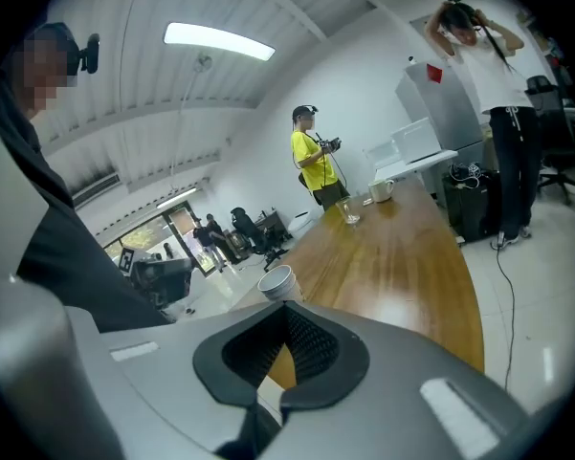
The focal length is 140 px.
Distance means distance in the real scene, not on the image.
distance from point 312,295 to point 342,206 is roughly 0.38 m
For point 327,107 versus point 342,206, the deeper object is point 327,107.
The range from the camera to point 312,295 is 0.33 m.
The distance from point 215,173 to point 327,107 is 3.69 m.
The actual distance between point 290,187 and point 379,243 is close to 2.58 m.
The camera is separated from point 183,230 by 4.15 m.
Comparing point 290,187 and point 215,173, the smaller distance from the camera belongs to point 290,187.
